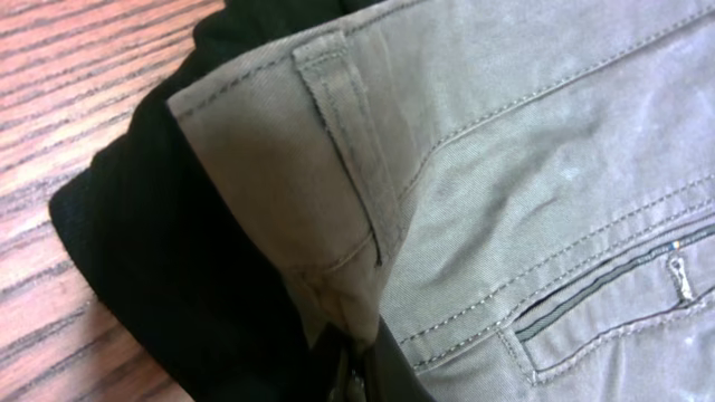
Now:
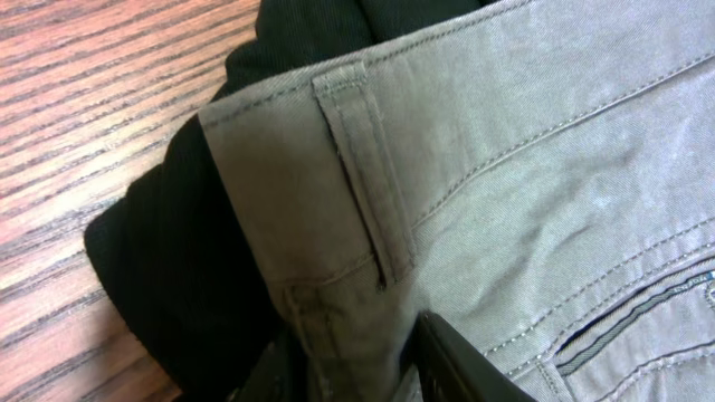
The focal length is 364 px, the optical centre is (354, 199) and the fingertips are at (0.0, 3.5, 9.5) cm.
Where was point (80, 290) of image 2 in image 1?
[47, 261]
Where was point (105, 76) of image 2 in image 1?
[67, 44]
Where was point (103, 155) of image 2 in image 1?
[67, 125]
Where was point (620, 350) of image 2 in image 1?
[580, 317]
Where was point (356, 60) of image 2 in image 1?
[335, 30]
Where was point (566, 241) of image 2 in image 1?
[533, 212]
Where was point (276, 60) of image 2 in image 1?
[244, 30]
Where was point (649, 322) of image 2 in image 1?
[612, 291]
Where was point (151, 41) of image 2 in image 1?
[115, 10]
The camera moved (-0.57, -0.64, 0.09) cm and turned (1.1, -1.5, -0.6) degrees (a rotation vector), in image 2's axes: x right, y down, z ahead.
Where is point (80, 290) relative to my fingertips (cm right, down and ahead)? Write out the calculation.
In image 1: (47, 261)
Lens distortion: small
Without the rotation = (47, 261) rotated by (-1.1, 1.5, 0.6) degrees = (61, 264)
Disparity in y = 264 - 290 = -26 px
Pixels from centre = 264 - 199 = 65 px
Depth = (focal length · move down - pixels from centre · move ahead) / disparity = (364 · (-0.64) - 65 · 0.09) / (-26) = (-232.96 - 5.85) / (-26) = -238.81 / (-26) = 9.2 cm
Right of the camera = (x - centre x) · depth / focal length = (80 - 354) · 9.2 / 364 = -6.9 cm
Down from the camera = (y - centre y) · depth / focal length = (290 - 199) · 9.2 / 364 = 2.3 cm
From the fingertips = (right, down, depth) - fingertips = (-6.9, 2.3, 9.2) - (0.0, 3.5, 9.5) = (-6.9, -1.2, -0.3) cm
Would the fingertips close on that exact spot? no
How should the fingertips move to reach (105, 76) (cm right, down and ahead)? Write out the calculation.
In image 1: (67, 44)
Lens distortion: small
Without the rotation = (67, 44) rotated by (-1.1, 1.5, 0.6) degrees = (86, 52)
Disparity in y = 52 - 76 = -24 px
Pixels from centre = 52 - 199 = -147 px
Depth = (focal length · move down - pixels from centre · move ahead) / disparity = (364 · (-0.64) - (-147) · 0.09) / (-24) = (-232.96 - (-13.23)) / (-24) = -219.73 / (-24) = 9.2 cm
Right of the camera = (x - centre x) · depth / focal length = (105 - 354) · 9.2 / 364 = -6.3 cm
Down from the camera = (y - centre y) · depth / focal length = (76 - 199) · 9.2 / 364 = -3.1 cm
From the fingertips = (right, down, depth) - fingertips = (-6.3, -3.1, 9.2) - (0.0, 3.5, 9.5) = (-6.3, -6.6, -0.3) cm
Would the fingertips close on that exact spot? no
